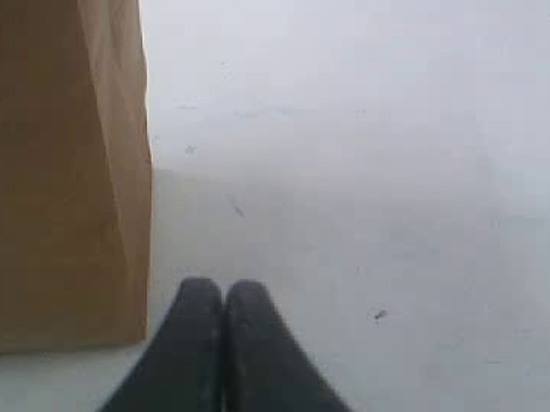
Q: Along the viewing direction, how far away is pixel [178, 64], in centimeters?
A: Maybe 57.5 cm.
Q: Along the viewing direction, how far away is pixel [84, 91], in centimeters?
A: Maybe 24.6 cm.
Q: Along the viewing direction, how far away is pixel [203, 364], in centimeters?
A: Maybe 9.2 cm.
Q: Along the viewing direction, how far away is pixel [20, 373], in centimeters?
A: Maybe 33.7 cm.
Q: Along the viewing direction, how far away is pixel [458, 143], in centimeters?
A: Maybe 49.0 cm.
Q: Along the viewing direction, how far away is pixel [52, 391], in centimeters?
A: Maybe 33.0 cm.
